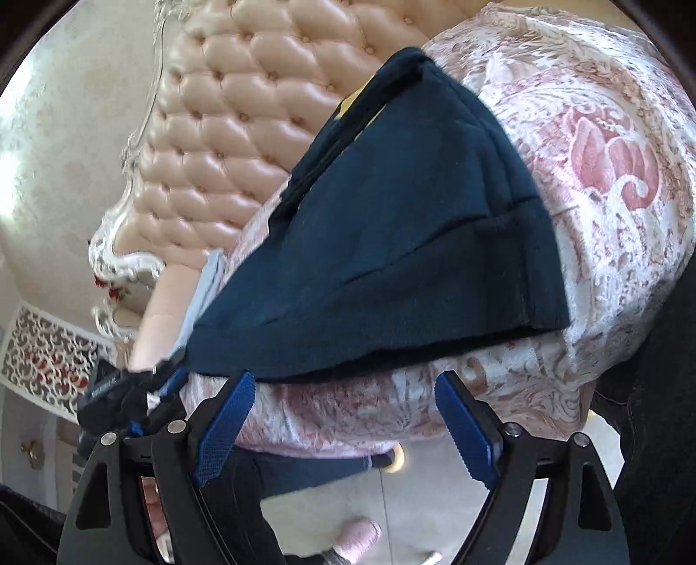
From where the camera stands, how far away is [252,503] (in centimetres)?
29.2

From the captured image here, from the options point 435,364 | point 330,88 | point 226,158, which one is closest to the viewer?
point 435,364

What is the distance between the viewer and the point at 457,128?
12.2 centimetres

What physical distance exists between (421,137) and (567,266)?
12.7 cm

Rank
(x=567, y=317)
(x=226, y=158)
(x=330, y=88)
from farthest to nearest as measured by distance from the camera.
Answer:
1. (x=226, y=158)
2. (x=330, y=88)
3. (x=567, y=317)

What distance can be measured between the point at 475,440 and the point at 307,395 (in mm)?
158

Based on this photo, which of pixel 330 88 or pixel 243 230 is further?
pixel 243 230

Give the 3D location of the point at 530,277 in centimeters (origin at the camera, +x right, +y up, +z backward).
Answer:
(6.9, 0.7, -8.3)

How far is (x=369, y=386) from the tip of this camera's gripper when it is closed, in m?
0.038

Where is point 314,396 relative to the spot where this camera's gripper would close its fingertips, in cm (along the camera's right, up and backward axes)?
(-2.5, -4.1, -6.9)

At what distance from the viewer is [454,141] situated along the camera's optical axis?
0.400 ft

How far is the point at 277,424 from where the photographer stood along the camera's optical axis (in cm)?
24.7

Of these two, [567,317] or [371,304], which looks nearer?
[567,317]

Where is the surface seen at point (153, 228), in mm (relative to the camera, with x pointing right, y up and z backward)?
(-721, 259, -798)

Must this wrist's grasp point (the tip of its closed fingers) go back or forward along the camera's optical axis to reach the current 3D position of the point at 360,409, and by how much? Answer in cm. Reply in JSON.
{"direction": "forward", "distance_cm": 4.1}

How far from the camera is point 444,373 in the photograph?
0.097 metres

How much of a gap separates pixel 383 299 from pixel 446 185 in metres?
0.067

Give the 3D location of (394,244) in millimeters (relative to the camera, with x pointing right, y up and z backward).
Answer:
(26, 28, -138)

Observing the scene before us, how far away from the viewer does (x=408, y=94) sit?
0.193 m

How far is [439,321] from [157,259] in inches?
43.60

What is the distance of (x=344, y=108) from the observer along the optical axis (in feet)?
0.903

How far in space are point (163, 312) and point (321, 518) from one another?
84.2 cm

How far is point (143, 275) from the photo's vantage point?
0.907 m

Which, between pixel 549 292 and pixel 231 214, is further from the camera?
pixel 231 214

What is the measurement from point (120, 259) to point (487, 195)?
117.9cm

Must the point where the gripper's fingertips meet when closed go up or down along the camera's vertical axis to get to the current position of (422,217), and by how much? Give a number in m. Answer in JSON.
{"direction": "up", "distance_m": 0.077}

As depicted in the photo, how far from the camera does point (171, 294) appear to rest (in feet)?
2.557
